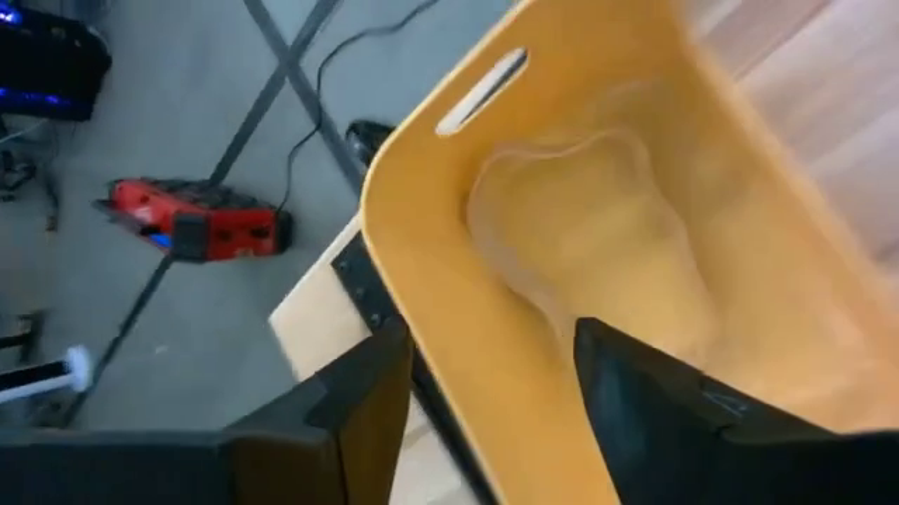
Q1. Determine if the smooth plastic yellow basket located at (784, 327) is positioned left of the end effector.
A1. no

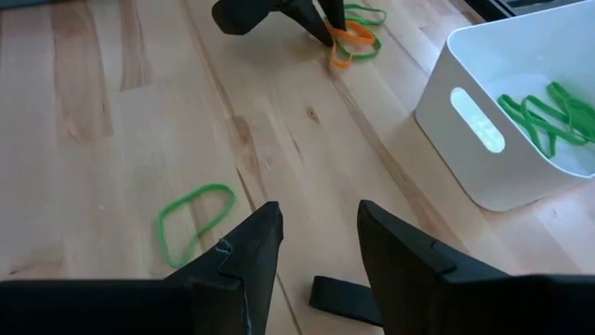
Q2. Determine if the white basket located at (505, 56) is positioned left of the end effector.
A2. no

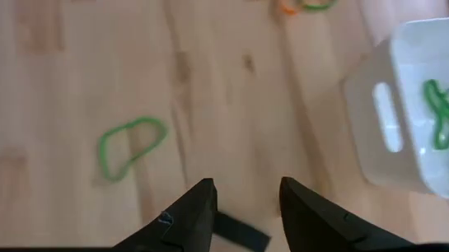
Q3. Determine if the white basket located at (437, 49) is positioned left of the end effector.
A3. no

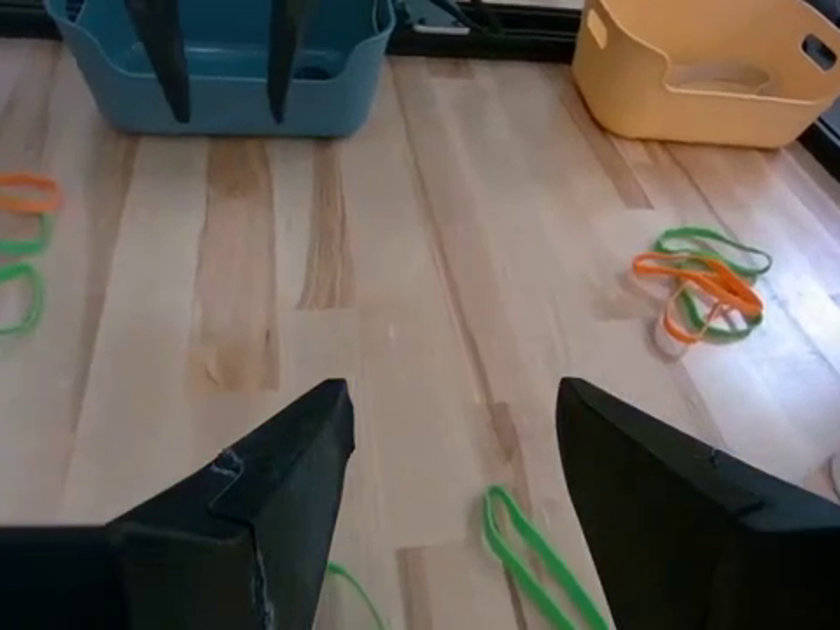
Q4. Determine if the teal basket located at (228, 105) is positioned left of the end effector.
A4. yes

